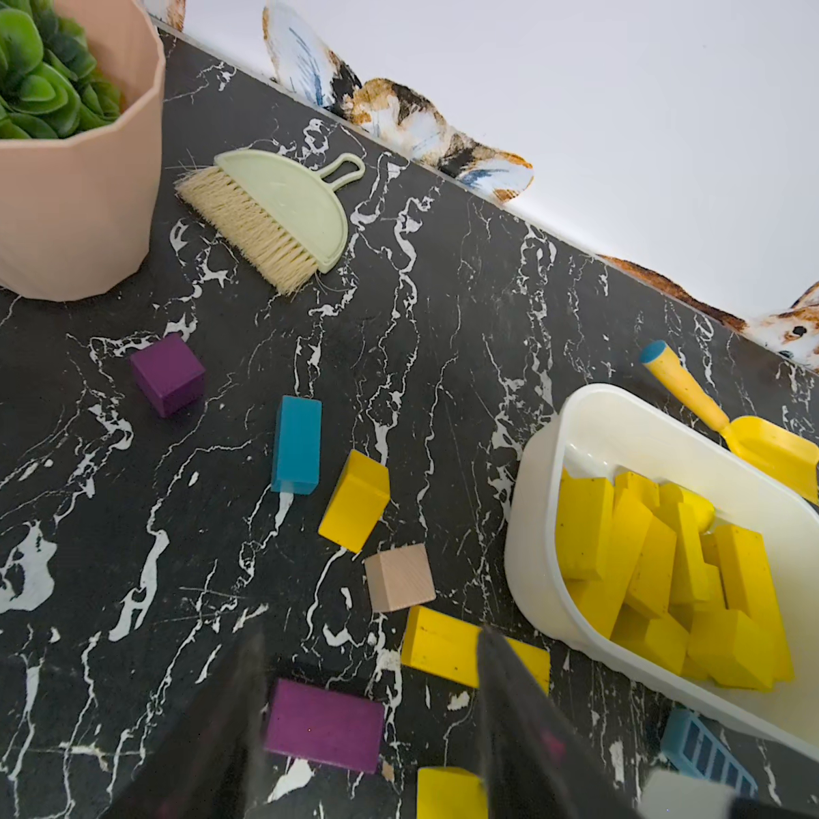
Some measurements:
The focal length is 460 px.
From the camera's view, is the small yellow block at column 585, row 507 to the right of my hand?
yes

Is the purple block at column 325, row 726 sitting left or right of the small yellow block at column 585, row 507 in the photo?
left

Hey, the place where the small yellow block at column 585, row 507 is: how would the yellow building block at column 362, row 493 have to move to get there, in the camera's left/right, up/down and forward/back?
right 14.0 cm; down 1.2 cm; forward 1.7 cm

in the photo, does the purple block at column 325, row 726 have to go down or up to get to the small yellow block at column 585, row 507?
up

